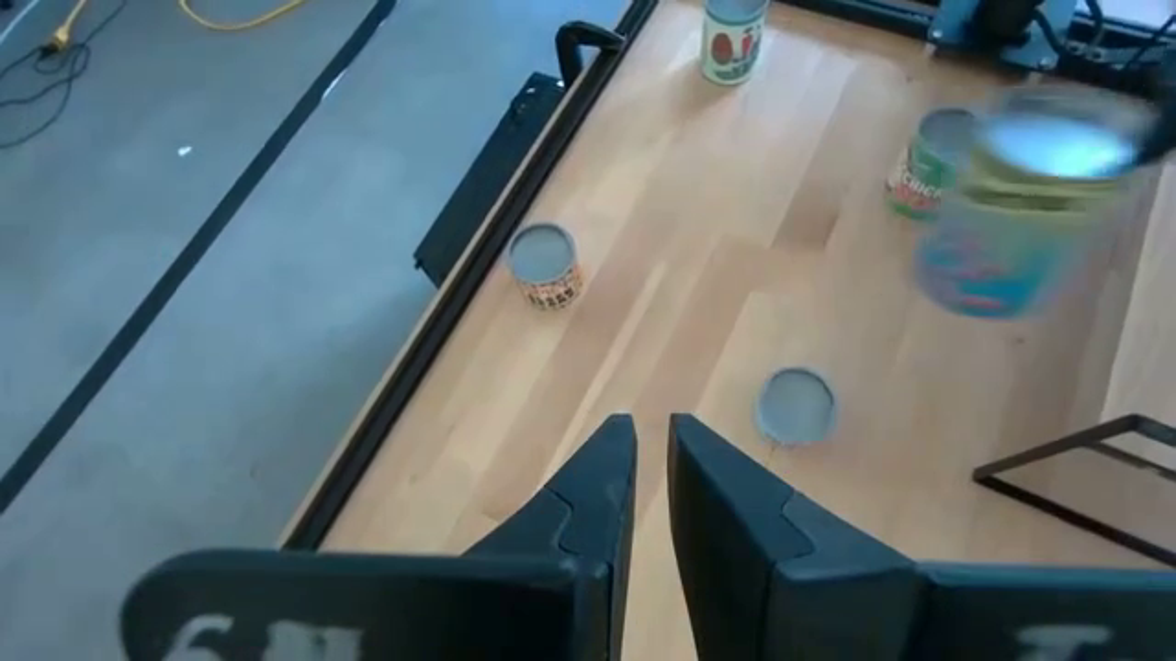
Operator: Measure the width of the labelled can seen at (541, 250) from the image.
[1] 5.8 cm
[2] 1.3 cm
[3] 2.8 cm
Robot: [1] 5.8 cm
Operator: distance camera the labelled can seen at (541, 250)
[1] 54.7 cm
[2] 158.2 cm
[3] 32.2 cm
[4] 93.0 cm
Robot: [1] 54.7 cm
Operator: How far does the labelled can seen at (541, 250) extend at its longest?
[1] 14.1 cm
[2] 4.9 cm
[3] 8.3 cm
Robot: [3] 8.3 cm
